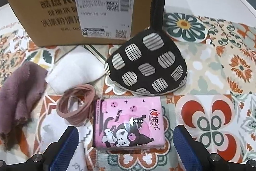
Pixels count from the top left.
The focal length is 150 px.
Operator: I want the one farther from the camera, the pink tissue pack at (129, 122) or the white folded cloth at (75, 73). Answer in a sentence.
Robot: The white folded cloth is farther.
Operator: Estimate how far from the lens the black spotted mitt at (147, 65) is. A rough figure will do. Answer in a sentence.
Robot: The depth is 15 centimetres.
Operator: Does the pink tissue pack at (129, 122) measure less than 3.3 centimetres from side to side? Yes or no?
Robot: No.
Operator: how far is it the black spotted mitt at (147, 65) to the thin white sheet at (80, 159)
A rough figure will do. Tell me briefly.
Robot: Best guess: 13 centimetres.
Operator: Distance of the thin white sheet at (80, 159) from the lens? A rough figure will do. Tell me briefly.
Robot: Close to 15 centimetres.
